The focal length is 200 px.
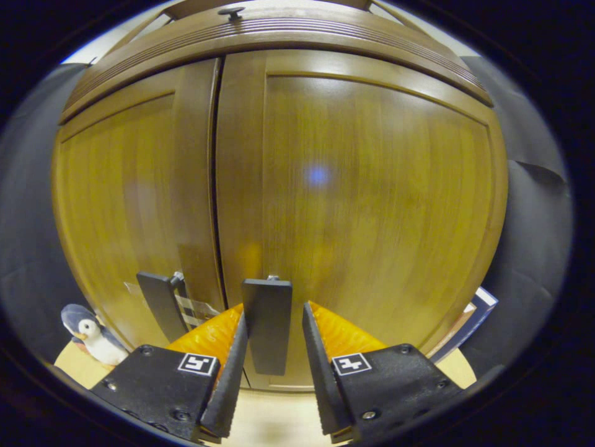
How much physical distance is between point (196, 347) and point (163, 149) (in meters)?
0.15

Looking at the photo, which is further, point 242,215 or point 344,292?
point 344,292

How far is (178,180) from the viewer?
0.11 metres

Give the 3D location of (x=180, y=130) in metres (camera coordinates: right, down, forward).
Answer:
(-0.076, -0.072, 0.101)

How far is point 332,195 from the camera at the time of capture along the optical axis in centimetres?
12.9

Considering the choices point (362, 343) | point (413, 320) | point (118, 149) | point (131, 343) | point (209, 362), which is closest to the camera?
point (209, 362)

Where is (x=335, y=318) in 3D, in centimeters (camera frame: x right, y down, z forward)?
(2.7, 7.1, 11.7)

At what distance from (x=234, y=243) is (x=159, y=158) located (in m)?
0.09

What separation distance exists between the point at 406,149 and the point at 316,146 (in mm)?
68

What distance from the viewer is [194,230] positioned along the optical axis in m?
0.12

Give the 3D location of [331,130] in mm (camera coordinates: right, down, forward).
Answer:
(24, -69, 115)

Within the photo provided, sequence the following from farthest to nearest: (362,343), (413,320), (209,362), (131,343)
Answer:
(131,343) > (413,320) > (362,343) > (209,362)

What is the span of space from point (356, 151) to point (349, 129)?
1.7 cm

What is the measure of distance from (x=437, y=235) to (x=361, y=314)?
107 millimetres

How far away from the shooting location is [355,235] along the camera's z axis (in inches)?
5.44

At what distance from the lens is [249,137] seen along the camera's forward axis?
4.27 inches

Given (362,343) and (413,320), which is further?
(413,320)

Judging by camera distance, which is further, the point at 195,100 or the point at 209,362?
the point at 195,100

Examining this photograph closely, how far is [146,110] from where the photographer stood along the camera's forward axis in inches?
3.88

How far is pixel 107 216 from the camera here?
0.413 ft

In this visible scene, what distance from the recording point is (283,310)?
0.395 feet

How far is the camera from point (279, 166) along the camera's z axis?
0.399 feet

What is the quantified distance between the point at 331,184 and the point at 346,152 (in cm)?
2.6
